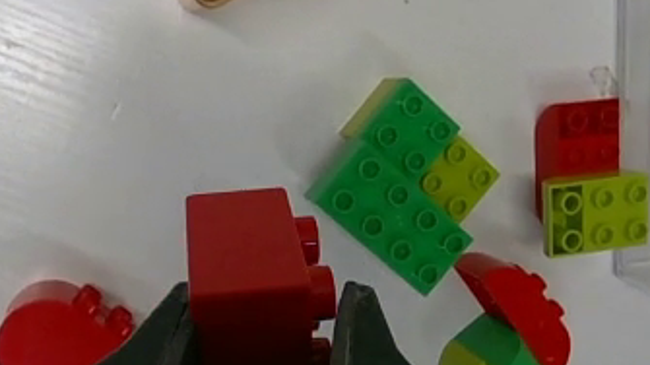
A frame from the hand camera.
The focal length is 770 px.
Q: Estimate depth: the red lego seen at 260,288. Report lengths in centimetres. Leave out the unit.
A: 12.5
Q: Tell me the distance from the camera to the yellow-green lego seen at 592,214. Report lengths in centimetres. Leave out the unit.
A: 32.3
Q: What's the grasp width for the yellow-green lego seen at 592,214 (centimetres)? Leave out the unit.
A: 3.2
